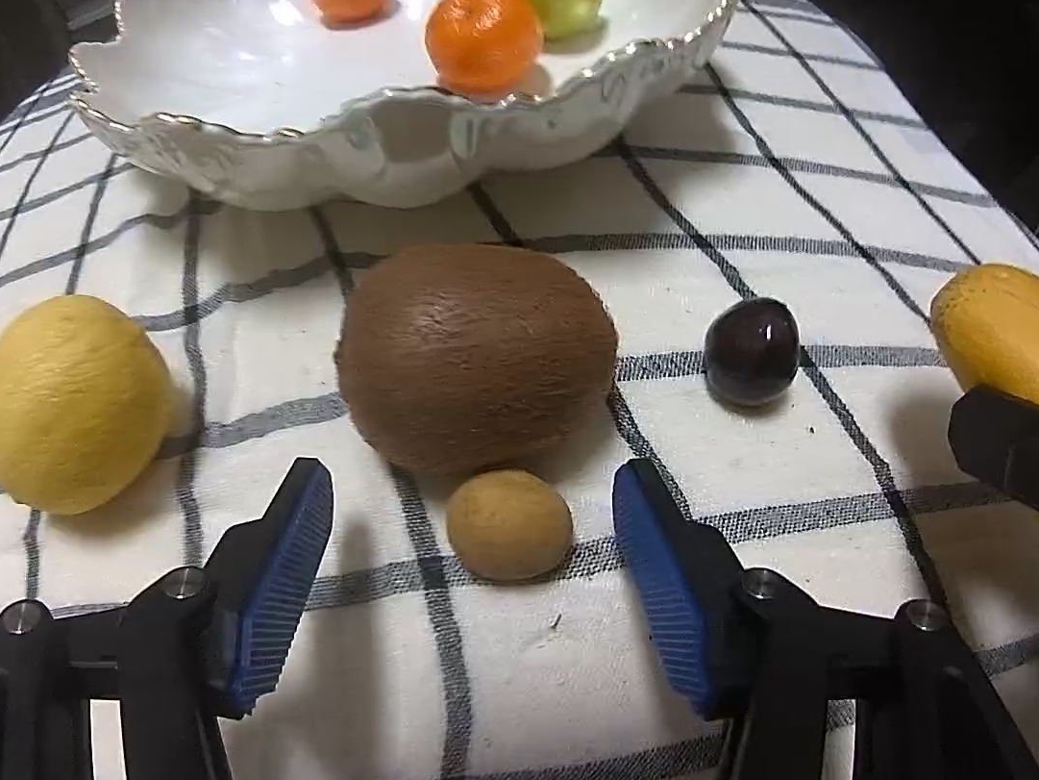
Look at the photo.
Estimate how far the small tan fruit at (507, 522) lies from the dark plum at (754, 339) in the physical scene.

7.7 cm.

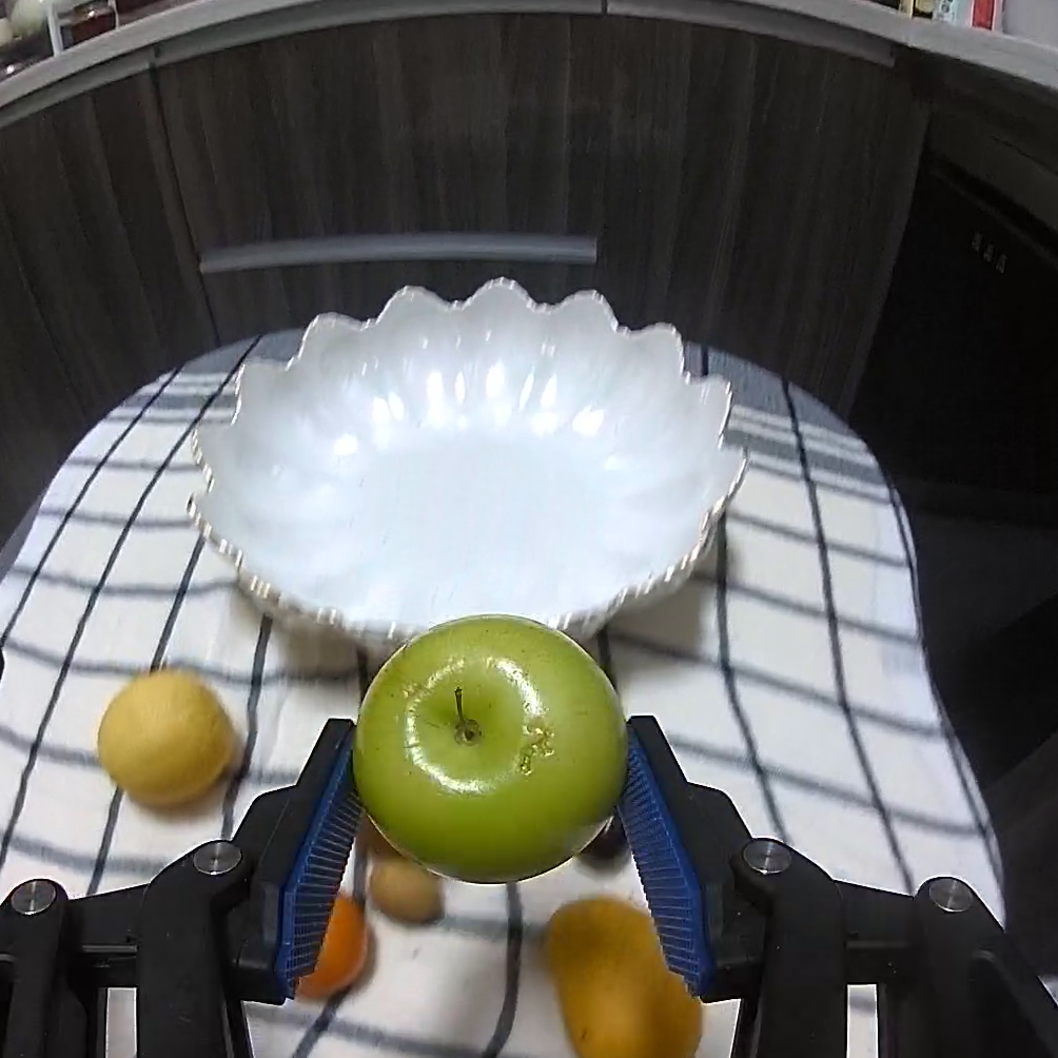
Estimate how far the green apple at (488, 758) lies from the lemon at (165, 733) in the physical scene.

18.8 cm.

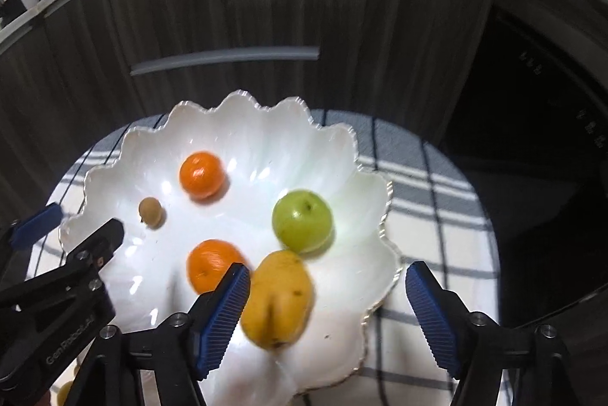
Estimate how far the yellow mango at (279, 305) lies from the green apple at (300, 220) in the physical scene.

6.2 cm.

